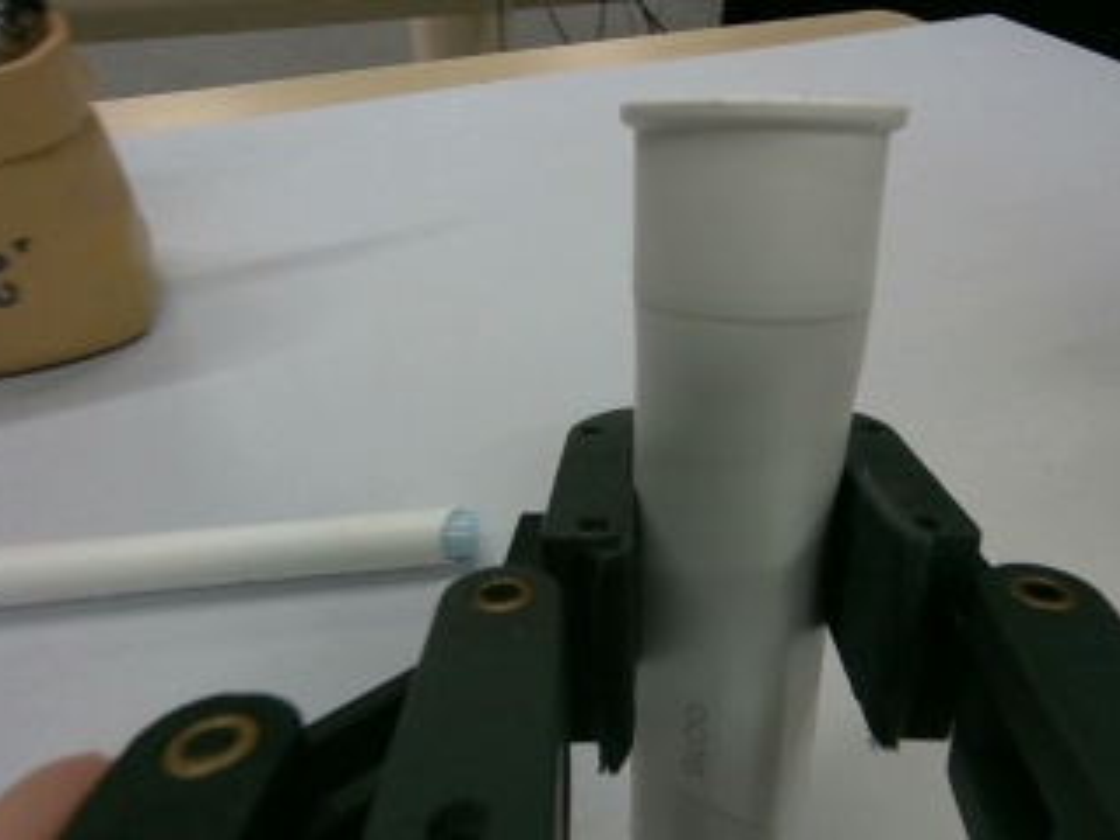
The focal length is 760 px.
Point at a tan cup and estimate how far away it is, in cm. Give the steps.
Pixel: (36, 253)
Endpoints: (36, 47), (36, 365)
Size in pixels = 365 - 47 = 318 px
Physical size ≈ 7.9 cm
Depth = focal length * physical size / size in pixels = 760 * 7.9 / 318 = 18.9 cm
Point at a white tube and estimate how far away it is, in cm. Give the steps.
Pixel: (15, 575)
Endpoints: (194, 528), (199, 587)
Size in pixels = sqrt((199 - 194)^2 + (587 - 528)^2) = 59 px
Physical size ≈ 1.2 cm
Depth = focal length * physical size / size in pixels = 760 * 1.2 / 59 = 15.5 cm
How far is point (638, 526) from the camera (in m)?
0.084
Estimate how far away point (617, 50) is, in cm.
49.3
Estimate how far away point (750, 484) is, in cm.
7.7
